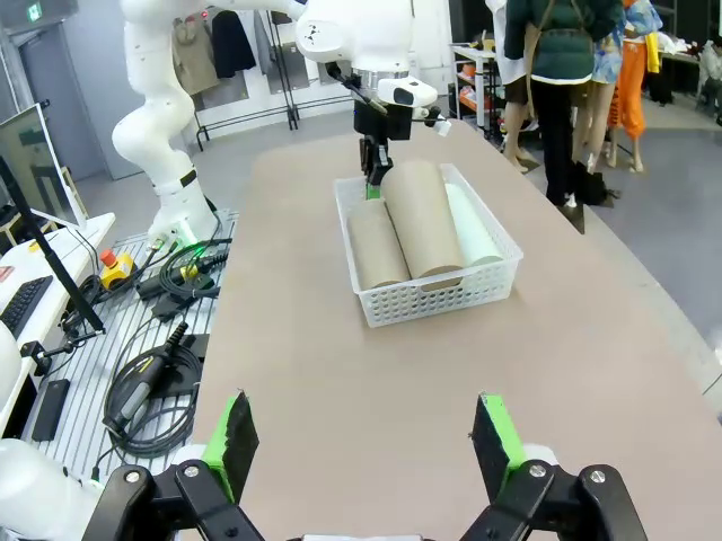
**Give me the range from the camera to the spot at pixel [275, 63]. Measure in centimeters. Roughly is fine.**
346 cm

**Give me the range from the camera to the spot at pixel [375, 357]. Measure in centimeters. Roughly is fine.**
48 cm

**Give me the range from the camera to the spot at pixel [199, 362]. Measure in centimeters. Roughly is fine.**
69 cm

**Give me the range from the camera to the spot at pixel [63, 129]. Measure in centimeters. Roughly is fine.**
348 cm

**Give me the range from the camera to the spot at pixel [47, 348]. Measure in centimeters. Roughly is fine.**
75 cm

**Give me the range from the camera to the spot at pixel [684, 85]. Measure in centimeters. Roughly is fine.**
355 cm

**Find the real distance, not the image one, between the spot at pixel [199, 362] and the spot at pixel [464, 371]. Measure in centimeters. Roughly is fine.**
47 cm

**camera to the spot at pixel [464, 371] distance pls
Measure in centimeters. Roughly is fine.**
45 cm

